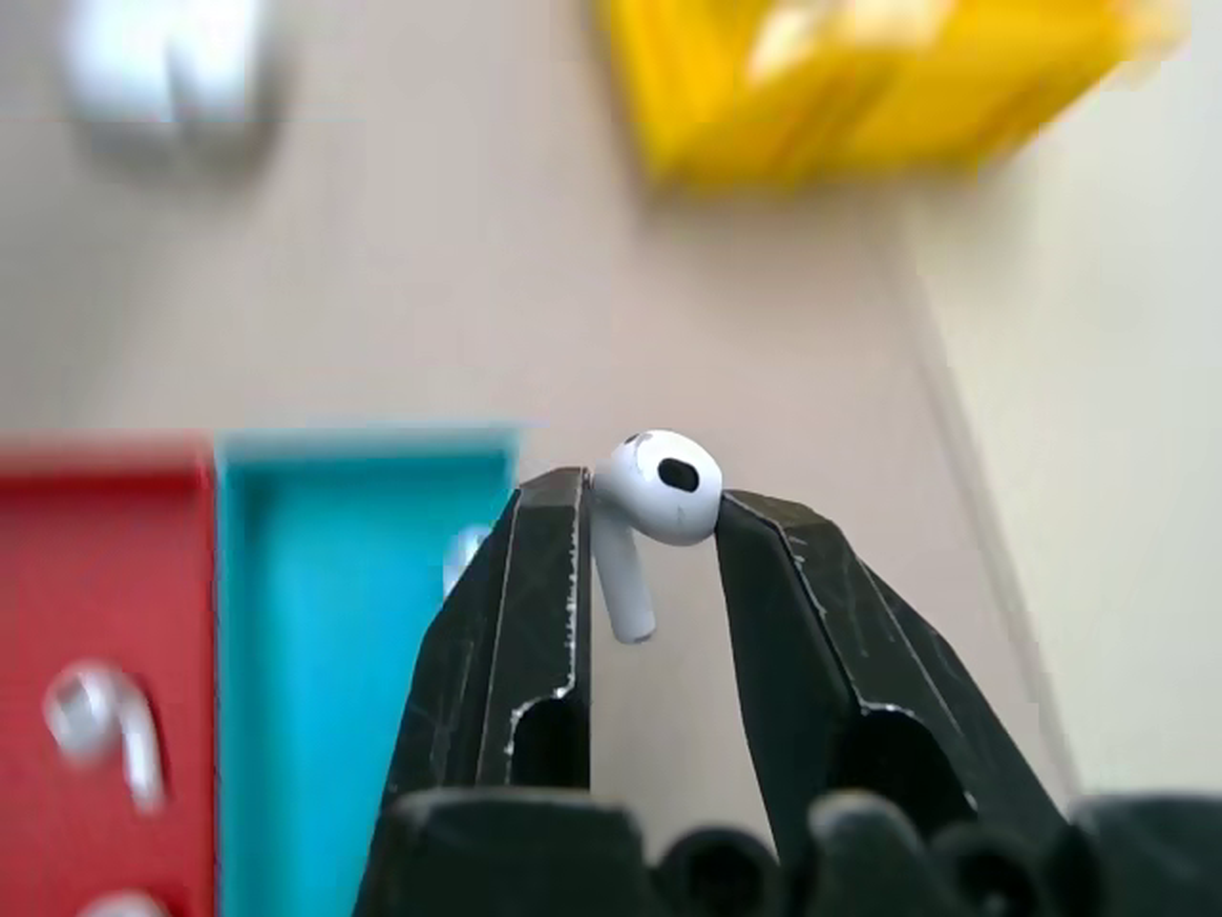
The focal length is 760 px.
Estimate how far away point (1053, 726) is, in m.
0.26
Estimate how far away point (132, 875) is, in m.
0.17
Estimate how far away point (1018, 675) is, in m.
0.26
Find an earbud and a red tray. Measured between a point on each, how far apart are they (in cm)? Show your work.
Earbud: at (96, 711), depth: about 16.9 cm
Red tray: at (96, 514), depth: about 18.5 cm
Difference in the image plane: about 4.5 cm
Depth difference = 18.5 - 16.9 = 1.6 cm
Total distance = sqrt(difference in the image plane^2 + depth difference^2) = sqrt(4.5^2 + 1.6^2) = 4.8 cm
